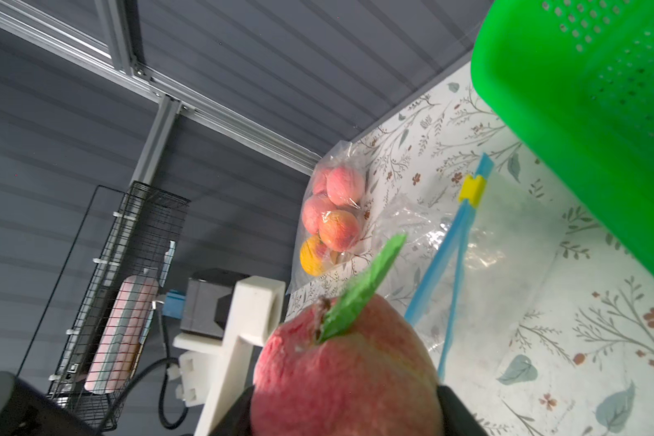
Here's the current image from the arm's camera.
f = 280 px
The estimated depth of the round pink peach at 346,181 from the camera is 47.7 cm.
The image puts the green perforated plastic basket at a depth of 21.4 cm.
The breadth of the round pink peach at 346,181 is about 6.7 cm.
